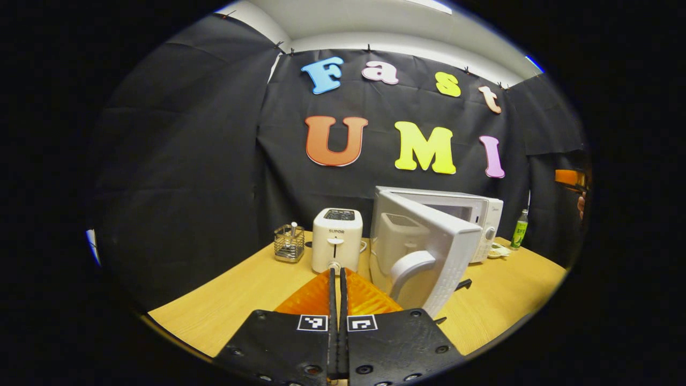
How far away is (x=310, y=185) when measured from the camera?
32.13 inches

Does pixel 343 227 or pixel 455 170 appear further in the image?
pixel 455 170

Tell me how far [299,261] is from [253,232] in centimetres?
51.5

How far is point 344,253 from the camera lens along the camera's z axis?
0.375 m

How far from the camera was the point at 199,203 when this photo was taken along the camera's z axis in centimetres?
53.2

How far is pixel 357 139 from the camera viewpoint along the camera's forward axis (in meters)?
0.792

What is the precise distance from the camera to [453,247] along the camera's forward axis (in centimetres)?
10.1

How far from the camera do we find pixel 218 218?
621 millimetres

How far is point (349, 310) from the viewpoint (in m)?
0.078

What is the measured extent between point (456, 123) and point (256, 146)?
1137mm

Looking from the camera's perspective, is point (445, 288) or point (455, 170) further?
point (455, 170)

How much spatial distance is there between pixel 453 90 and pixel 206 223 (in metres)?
1.605

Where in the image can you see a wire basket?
[289,244]

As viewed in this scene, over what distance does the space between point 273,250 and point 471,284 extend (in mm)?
596

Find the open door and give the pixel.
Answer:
(429,241)

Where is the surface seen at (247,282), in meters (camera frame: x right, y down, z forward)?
(-0.212, 0.224, 0.299)

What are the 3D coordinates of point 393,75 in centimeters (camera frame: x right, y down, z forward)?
(31.0, -81.5, 75.5)

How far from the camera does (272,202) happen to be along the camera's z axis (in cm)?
84.2

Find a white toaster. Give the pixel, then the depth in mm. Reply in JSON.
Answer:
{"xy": [336, 238], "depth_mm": 370}

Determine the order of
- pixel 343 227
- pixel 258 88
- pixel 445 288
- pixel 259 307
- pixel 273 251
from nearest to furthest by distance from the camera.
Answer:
pixel 445 288
pixel 259 307
pixel 343 227
pixel 273 251
pixel 258 88
